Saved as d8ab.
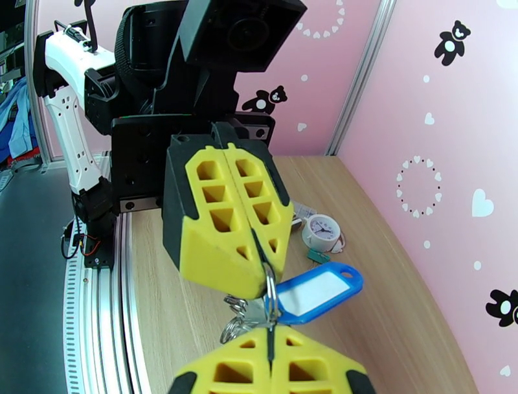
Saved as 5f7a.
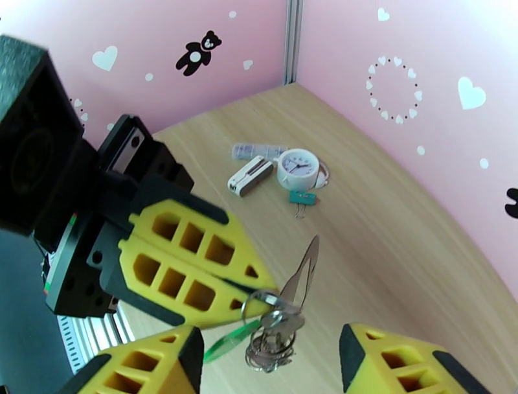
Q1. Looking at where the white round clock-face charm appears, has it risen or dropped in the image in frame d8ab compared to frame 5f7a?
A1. dropped

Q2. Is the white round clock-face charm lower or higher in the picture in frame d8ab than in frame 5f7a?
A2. lower

